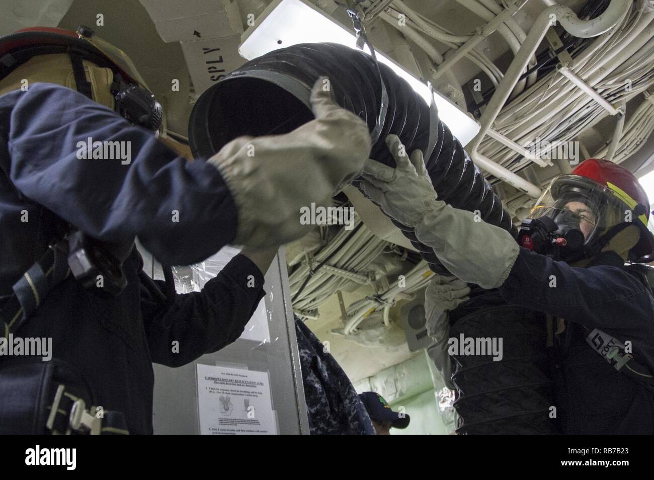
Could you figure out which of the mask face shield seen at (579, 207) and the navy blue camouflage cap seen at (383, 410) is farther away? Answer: navy blue camouflage cap
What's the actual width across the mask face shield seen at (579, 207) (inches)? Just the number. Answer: 7.0
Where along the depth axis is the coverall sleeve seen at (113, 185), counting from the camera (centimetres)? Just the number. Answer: 133.4
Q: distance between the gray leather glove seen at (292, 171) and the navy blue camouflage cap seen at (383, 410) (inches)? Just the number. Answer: 79.6
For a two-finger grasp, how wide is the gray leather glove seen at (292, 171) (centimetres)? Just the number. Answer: 15.8
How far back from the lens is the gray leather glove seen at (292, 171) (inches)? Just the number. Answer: 51.8
